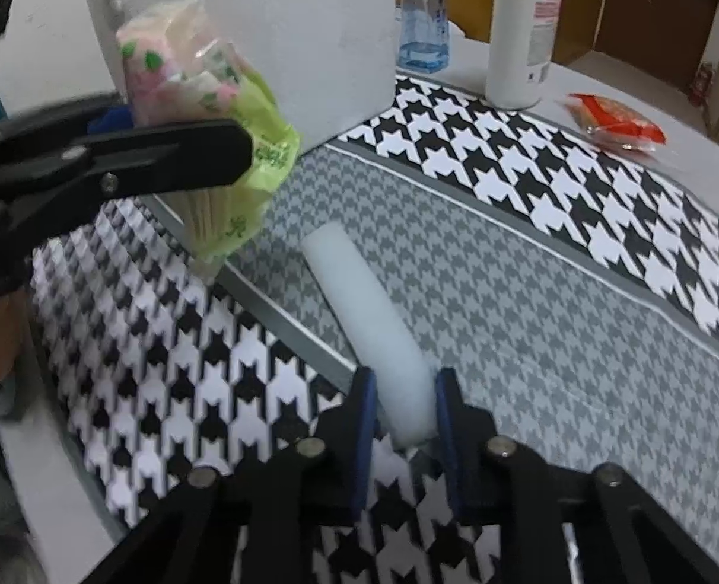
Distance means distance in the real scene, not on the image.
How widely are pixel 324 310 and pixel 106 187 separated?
104 mm

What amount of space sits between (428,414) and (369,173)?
14.4cm

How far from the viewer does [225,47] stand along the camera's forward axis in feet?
0.26

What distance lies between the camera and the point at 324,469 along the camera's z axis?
75mm

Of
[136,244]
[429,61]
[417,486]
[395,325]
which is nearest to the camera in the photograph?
[417,486]

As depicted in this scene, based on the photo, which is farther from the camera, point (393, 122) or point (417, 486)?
point (393, 122)

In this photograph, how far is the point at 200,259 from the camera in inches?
4.54

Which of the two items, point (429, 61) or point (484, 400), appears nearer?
point (484, 400)

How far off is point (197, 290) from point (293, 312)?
56 mm

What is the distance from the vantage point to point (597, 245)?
0.16m

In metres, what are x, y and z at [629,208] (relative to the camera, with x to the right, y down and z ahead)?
(0.163, -0.051, 0.173)

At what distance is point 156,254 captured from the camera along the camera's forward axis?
191mm

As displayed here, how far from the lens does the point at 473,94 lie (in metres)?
0.26

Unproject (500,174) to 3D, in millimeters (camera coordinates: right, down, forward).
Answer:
(82, -70, 196)

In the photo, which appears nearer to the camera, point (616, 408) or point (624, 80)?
point (616, 408)

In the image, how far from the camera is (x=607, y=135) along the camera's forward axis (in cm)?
19.4

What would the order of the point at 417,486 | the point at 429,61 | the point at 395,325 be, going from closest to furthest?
1. the point at 417,486
2. the point at 395,325
3. the point at 429,61

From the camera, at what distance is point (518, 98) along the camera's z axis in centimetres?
22.9

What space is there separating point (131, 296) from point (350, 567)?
0.563ft

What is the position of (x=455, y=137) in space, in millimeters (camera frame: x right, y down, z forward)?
(63, -104, 222)

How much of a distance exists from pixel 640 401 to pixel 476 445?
9.2 centimetres

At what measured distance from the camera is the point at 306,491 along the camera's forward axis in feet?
0.23

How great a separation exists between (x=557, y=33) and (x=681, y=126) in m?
2.19
